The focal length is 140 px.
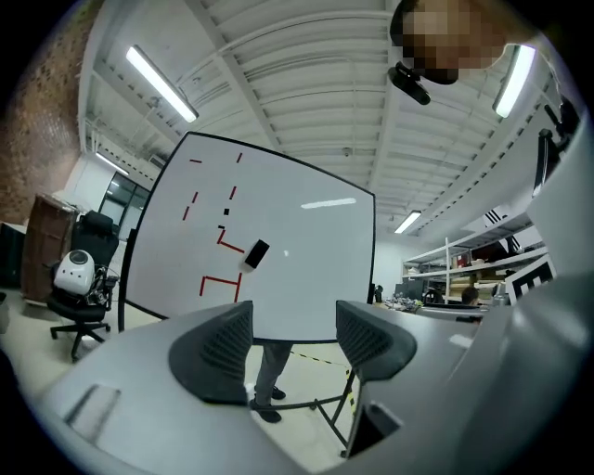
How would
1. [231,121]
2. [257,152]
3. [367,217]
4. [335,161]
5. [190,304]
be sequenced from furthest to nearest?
[335,161] → [231,121] → [367,217] → [257,152] → [190,304]

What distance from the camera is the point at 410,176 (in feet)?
6.41

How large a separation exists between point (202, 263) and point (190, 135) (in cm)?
67.6

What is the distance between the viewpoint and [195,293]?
454 mm

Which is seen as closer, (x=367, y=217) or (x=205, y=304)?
(x=205, y=304)

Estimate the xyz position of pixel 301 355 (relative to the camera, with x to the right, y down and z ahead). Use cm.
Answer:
(6.3, 163.0, 155.9)

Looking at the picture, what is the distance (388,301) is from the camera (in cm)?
254.5

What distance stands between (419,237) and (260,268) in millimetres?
5110

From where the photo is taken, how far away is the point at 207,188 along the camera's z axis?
0.54 m

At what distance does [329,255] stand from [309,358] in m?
1.76

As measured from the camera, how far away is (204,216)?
1.701 feet

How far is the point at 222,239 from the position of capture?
52.6cm

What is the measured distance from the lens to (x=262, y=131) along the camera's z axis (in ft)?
5.15

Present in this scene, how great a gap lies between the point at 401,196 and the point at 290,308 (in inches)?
127.14

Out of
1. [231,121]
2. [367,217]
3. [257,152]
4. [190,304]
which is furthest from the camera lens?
[231,121]

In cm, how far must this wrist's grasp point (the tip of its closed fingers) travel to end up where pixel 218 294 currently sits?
51.7

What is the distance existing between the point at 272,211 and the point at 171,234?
1.458ft

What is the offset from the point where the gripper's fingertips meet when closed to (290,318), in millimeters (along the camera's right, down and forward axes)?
(-32, 301, 438)

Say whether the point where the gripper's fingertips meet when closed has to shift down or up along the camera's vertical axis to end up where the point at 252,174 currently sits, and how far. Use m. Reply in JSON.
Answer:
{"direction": "up", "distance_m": 0.342}

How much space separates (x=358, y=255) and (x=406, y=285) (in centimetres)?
291.4

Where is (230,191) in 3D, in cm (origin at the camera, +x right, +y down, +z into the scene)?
(-29.0, -19.6, 57.0)

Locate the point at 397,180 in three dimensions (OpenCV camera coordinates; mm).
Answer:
(1856, -1020, 2150)

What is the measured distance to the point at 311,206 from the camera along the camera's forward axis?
0.68 meters

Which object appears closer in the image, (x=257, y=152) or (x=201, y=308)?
(x=201, y=308)

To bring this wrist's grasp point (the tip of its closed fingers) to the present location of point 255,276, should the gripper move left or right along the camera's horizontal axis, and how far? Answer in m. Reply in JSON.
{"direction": "left", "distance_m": 0.172}

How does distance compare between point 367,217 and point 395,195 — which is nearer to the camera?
point 367,217

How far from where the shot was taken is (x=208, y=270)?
488mm
